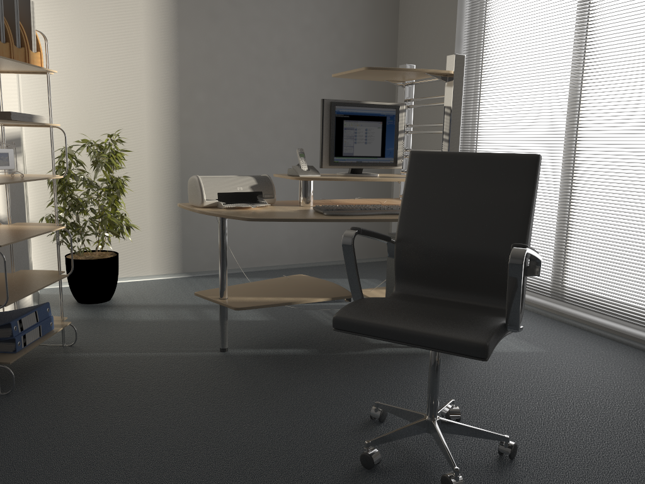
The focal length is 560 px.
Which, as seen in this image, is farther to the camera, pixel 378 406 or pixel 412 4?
pixel 412 4

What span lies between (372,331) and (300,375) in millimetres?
1010

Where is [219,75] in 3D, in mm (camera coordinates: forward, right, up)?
(4344, -801, 1291)

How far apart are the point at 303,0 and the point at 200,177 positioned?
7.85ft

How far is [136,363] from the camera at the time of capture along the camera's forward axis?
2701 millimetres

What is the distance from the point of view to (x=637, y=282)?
3.13 m

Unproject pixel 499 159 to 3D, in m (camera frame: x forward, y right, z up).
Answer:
(2.01, 0.64, 0.30)

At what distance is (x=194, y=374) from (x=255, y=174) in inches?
91.8

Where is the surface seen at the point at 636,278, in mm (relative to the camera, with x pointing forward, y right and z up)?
(3138, 1764, -203)

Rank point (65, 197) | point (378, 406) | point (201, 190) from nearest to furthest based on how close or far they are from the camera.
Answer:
point (378, 406), point (201, 190), point (65, 197)

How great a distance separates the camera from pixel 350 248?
1.85m

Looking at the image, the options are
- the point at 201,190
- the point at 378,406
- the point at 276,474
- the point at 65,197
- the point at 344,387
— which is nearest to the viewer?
the point at 276,474

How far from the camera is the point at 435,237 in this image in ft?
6.78

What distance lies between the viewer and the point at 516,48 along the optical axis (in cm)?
400

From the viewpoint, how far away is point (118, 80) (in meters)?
4.03

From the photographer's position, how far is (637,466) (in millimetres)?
1912

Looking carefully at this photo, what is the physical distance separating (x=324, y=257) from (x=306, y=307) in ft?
4.48

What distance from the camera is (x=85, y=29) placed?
389 centimetres

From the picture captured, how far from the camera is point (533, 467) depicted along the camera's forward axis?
74.6 inches

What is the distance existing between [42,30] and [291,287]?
8.18ft

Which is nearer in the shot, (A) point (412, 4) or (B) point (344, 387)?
(B) point (344, 387)

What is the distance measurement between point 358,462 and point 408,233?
2.75 feet
